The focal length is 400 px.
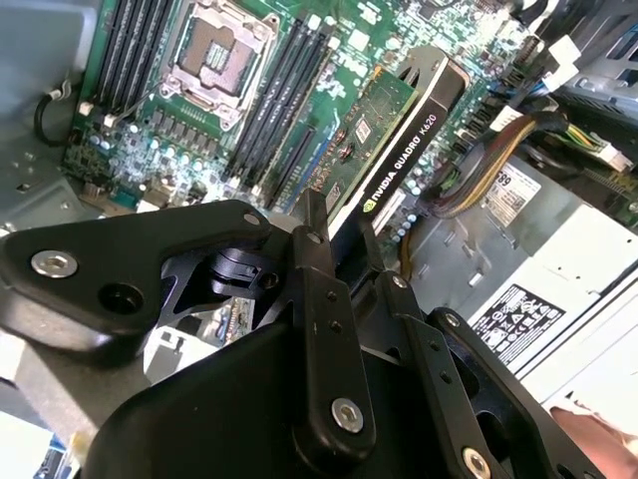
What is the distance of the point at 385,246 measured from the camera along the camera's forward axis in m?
0.411

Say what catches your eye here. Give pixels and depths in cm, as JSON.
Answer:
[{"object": "power supply", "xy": [519, 289], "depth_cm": 26.3}, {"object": "motherboard", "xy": [179, 121], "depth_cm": 34.5}, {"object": "processor socket", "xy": [224, 46], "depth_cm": 31.6}, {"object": "graphics card", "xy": [400, 140], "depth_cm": 13.0}]

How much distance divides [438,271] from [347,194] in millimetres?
223

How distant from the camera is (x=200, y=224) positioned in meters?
0.093

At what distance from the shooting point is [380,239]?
0.402 m

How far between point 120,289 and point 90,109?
0.322 meters

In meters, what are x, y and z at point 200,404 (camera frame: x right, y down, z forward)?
(-0.018, 0.026, 0.061)

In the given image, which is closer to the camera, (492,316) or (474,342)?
(474,342)

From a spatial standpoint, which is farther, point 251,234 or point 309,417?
point 251,234

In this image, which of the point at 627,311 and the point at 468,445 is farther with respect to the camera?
the point at 627,311

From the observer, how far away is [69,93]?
1.049 ft

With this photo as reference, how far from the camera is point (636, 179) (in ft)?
0.915

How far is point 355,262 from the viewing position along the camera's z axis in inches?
5.46

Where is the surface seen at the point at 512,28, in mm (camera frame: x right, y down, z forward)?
(159, -171, 318)

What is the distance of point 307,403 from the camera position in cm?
6.3

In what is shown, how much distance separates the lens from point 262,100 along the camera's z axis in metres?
0.335

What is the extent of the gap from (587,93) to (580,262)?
0.397ft

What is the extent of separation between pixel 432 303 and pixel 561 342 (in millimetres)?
95
